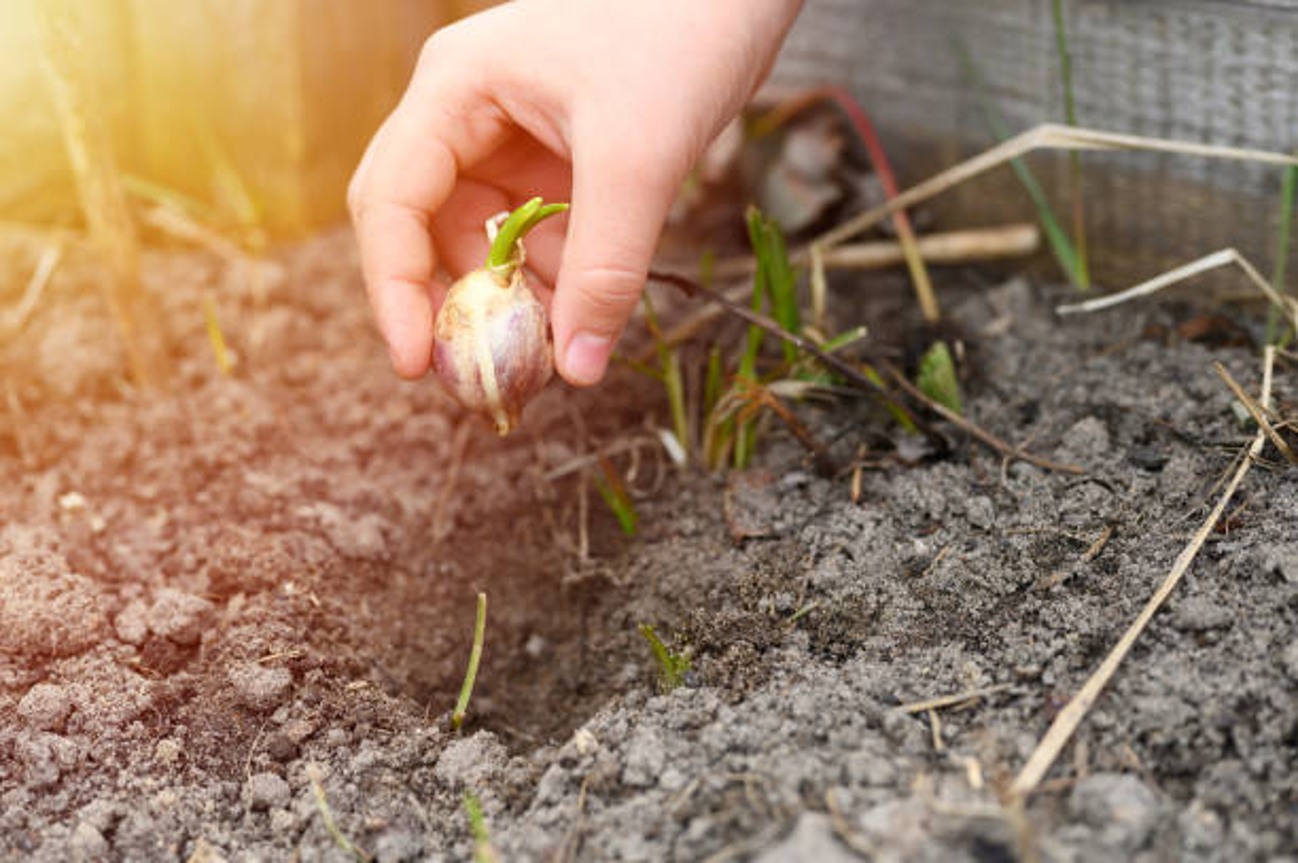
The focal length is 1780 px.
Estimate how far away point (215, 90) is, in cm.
48.8
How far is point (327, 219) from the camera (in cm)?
50.8
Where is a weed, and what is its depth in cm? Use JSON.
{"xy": [1282, 253], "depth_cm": 39.8}
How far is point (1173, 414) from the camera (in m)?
0.372
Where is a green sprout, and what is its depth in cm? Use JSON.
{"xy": [1025, 177], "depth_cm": 42.3}
